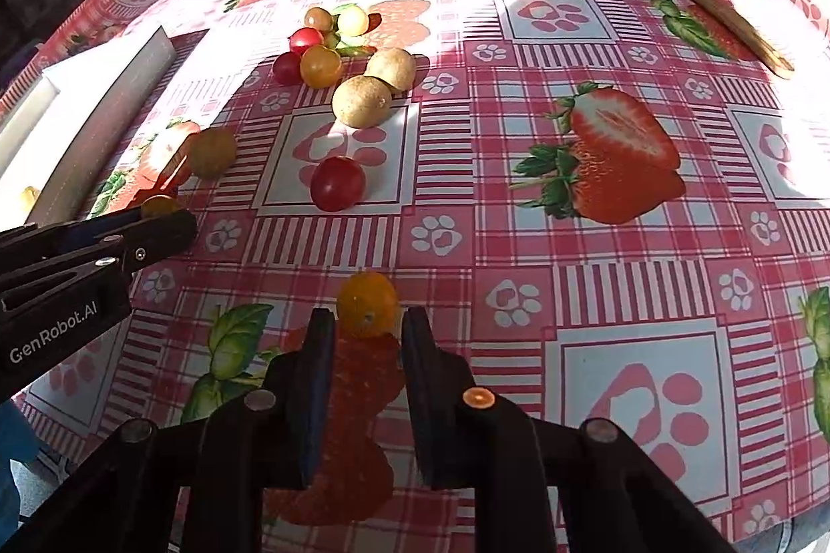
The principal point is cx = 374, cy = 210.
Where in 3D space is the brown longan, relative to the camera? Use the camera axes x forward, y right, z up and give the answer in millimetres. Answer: [194, -77, 32]
